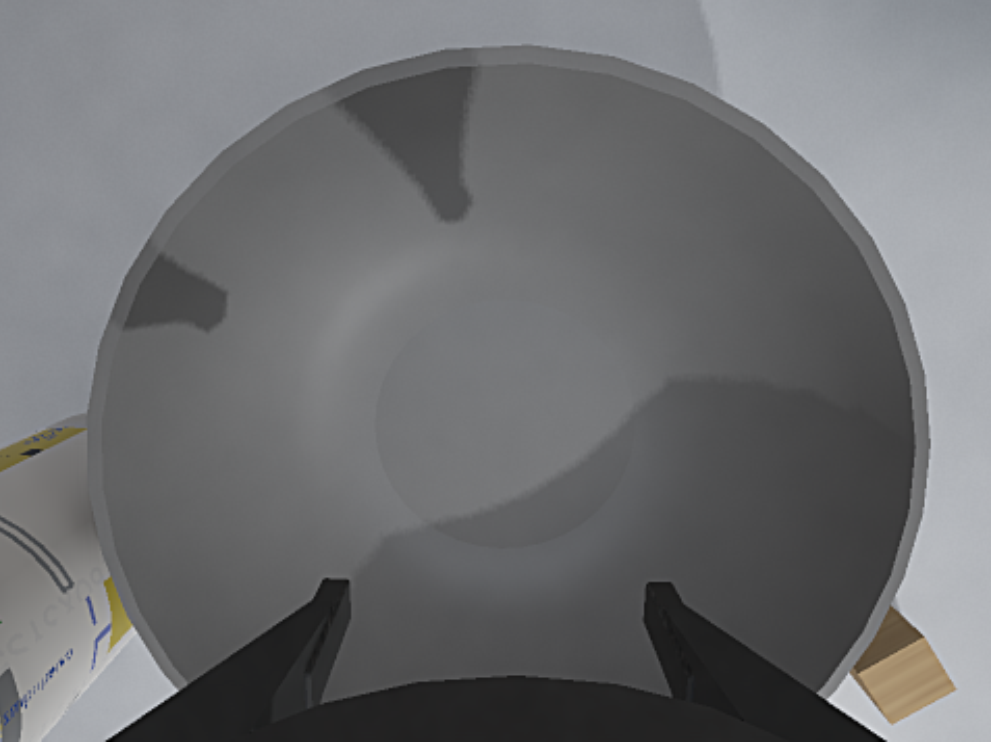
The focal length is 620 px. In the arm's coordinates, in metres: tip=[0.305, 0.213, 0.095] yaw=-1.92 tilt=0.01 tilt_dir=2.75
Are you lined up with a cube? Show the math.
Cube: pixel (900, 670)
Spot straight below the gripper: (495, 471)
Offset right in the image ≈ 0.113 m
Offset up in the image ≈ -0.049 m
Image right, in the arm's axes = (cos(yaw), sin(yaw)) = (cos(-1.92), sin(-1.92)) = (-0.342, -0.940)
Image up, in the arm's axes = (-sin(yaw), cos(yaw)) = (0.940, -0.342)
Move = offset right × image right + offset up × image up = 0.113 × (-0.342, -0.940) + (-0.049) × (0.940, -0.342) = (-0.085, -0.089) m
New position = tip + move = (0.305, 0.213) + (-0.085, -0.089) = (0.220, 0.124) m
Length of the move = √((-0.085)² + (-0.089)²) = 0.123 m
Lined up (within 0.02 m)? 0.123 ≥ 0.02, so no
